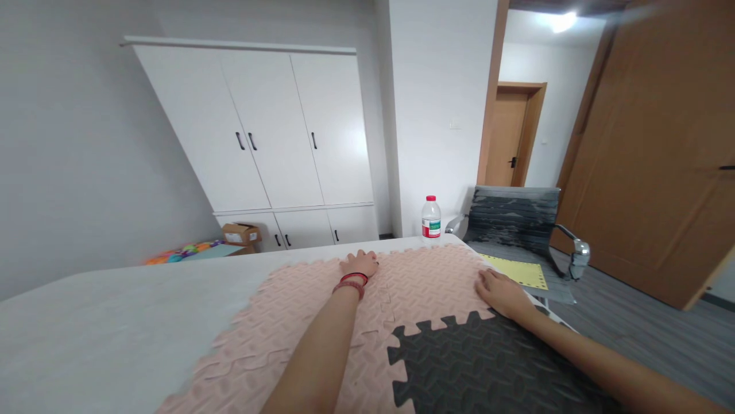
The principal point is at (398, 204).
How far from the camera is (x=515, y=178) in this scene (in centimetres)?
328.3

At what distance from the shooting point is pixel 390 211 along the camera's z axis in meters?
1.972

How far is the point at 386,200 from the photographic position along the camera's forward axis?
194.2 centimetres

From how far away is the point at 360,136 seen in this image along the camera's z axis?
117.8cm

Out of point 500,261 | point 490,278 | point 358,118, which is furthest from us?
point 358,118

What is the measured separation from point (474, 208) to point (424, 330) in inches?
43.35

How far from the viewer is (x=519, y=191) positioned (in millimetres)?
1107

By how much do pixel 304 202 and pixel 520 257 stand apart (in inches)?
58.13

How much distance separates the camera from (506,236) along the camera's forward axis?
47.10 inches

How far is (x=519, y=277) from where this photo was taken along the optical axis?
2.760ft

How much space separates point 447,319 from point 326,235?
1356 millimetres

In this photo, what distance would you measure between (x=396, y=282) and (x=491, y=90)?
4.803 feet

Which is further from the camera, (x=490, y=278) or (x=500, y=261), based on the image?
(x=500, y=261)

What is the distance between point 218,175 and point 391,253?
4.562 ft

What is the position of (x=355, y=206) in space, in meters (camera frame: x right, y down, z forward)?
(-0.339, 0.024, 1.405)

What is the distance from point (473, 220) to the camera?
1.298m

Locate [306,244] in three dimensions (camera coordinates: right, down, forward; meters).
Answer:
(-0.774, 0.445, 1.507)

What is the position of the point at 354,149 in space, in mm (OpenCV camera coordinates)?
(-294, -489, 1206)

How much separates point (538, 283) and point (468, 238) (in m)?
0.527

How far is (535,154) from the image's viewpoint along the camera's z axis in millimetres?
2937

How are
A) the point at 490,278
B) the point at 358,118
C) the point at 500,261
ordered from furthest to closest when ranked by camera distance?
the point at 358,118 → the point at 500,261 → the point at 490,278

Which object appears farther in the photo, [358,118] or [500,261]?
[358,118]
